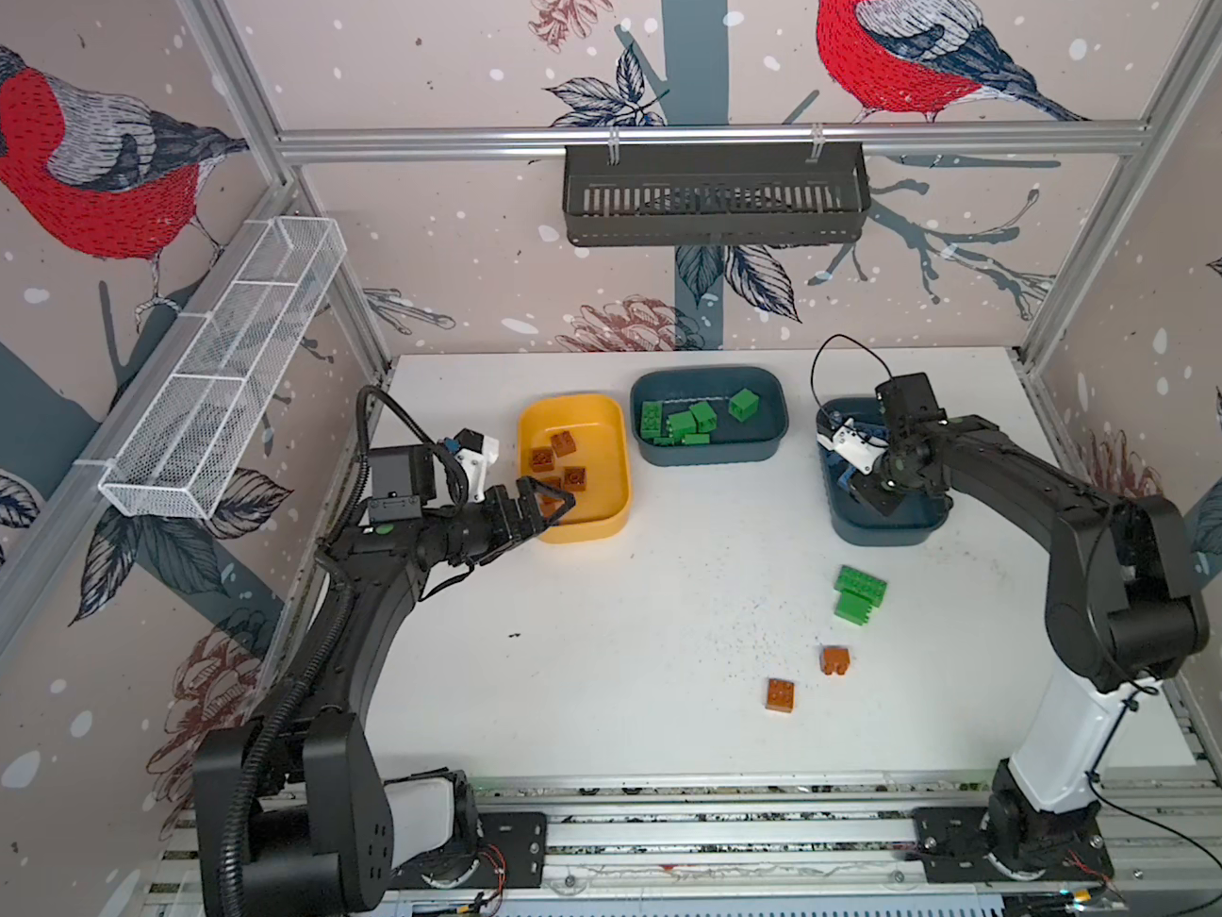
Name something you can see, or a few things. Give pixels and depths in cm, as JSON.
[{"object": "long green lego brick", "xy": [652, 410], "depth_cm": 114.4}, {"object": "green lego", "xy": [859, 583], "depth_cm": 94.2}, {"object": "brown lego", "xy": [781, 694], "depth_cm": 84.0}, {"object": "green lego", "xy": [851, 608], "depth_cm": 92.6}, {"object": "yellow plastic bin", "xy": [578, 443], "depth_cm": 110.9}, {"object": "aluminium mounting rail", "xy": [742, 840], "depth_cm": 76.1}]
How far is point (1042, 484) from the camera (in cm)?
59.0
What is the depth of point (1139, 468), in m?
0.994
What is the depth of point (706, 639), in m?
0.907
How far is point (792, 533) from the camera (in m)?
1.008
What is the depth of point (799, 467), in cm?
110.0
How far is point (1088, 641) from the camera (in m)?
0.512
